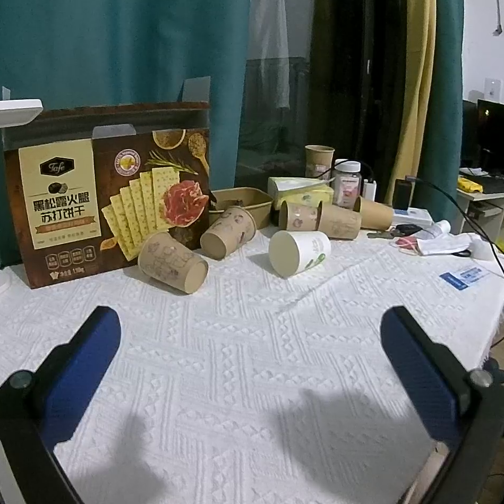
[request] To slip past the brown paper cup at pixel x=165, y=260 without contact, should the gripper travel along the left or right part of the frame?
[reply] Right
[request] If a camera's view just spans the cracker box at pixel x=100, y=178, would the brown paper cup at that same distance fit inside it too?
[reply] Yes
